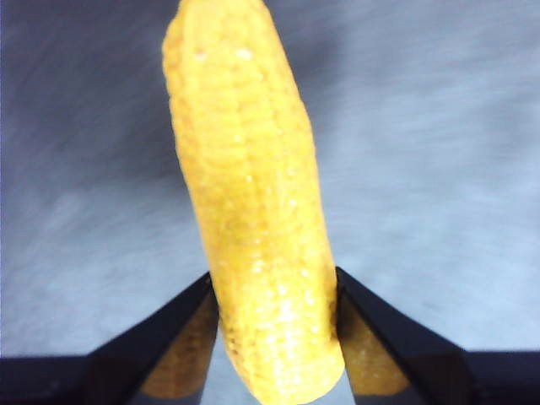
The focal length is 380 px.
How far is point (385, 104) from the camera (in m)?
0.185
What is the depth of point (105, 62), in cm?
13.7
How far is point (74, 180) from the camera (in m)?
0.145
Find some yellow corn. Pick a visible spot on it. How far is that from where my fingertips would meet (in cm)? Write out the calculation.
Where the fingertips would meet: pixel (276, 280), depth ≈ 13.3 cm
Yellow corn: pixel (246, 151), depth ≈ 9.9 cm
Forward = object depth - fingertip depth = 9.9 - 13.3 = -3.4 cm
Right of the fingertips ≈ -0.8 cm
Down from the fingertips ≈ -4.0 cm
Distance = sqrt(forward^2 + right^2 + down^2) = sqrt((-3.4)^2 + (-0.8)^2 + (-4.0)^2) = 5.3 cm
